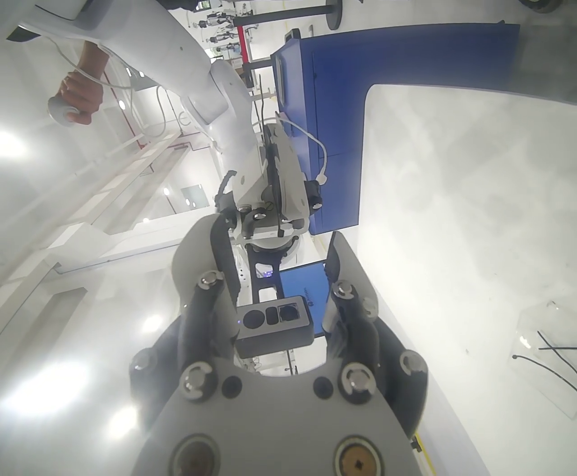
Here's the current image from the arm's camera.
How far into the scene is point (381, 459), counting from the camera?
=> about 4.6 cm
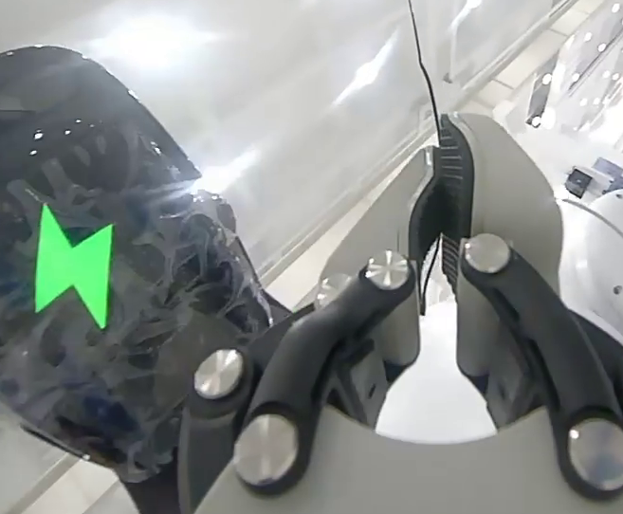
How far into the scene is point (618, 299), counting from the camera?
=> about 27.5 cm
